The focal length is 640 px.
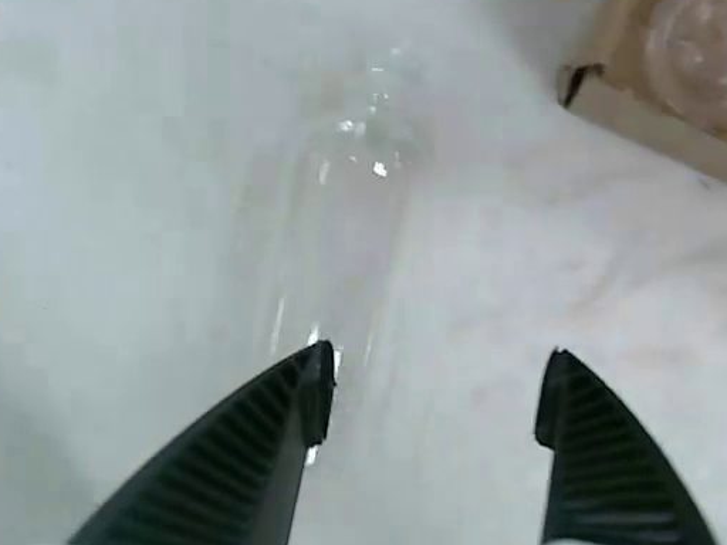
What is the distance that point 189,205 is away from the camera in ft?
0.708

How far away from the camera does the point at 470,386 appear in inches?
7.75

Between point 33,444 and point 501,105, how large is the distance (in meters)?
0.205

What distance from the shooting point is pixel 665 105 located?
175 mm

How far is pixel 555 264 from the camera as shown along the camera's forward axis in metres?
0.187

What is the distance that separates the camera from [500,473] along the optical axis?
19.7cm

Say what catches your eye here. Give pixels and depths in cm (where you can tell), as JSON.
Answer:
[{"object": "clear bottle", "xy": [340, 199]}, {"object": "cardboard box", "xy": [686, 128]}, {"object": "white table", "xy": [98, 241], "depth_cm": 22.6}]

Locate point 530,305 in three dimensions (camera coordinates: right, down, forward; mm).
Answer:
(50, 10, 190)

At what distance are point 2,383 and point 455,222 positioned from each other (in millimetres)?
178

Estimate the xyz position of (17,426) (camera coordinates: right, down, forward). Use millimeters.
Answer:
(-129, 57, 241)

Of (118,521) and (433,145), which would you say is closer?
(118,521)

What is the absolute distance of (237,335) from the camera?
216 millimetres

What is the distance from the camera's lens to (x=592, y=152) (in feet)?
0.596

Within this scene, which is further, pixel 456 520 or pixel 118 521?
pixel 456 520

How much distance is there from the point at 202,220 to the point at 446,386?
97 mm

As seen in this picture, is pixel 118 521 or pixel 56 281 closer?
pixel 118 521

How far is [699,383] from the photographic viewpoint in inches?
7.09

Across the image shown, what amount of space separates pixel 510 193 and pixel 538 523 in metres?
0.102
